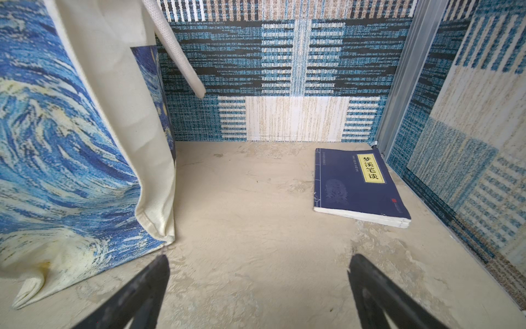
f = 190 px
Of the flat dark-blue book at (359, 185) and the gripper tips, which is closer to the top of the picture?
The flat dark-blue book at (359, 185)
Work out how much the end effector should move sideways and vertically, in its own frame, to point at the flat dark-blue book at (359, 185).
Right: 6.6 in / down: 3.4 in
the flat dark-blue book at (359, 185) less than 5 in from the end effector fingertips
No
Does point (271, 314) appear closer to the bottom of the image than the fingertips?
Yes
